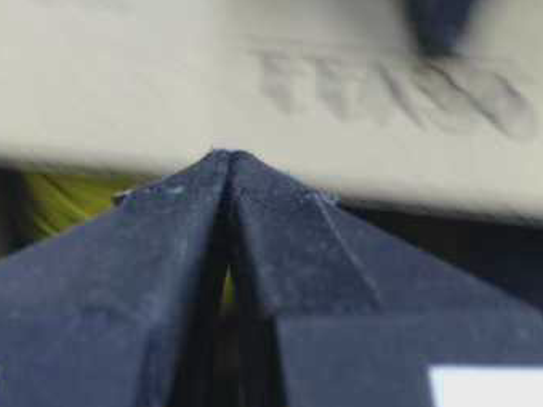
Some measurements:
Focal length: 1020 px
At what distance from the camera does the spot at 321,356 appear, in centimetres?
7.4cm
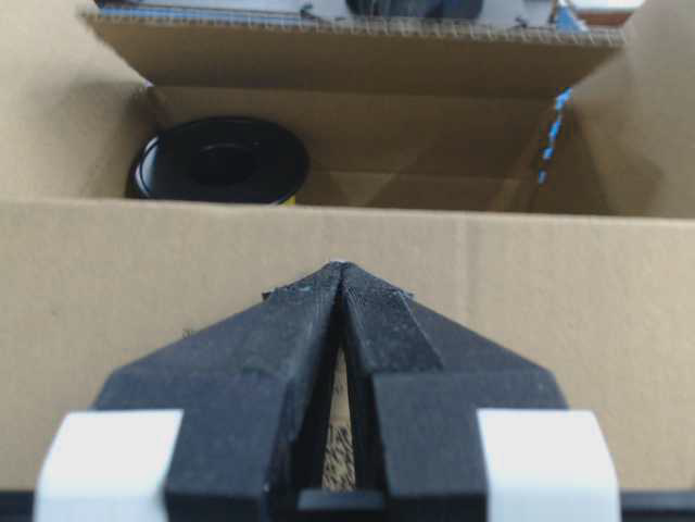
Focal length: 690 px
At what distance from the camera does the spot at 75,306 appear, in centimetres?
14.1cm
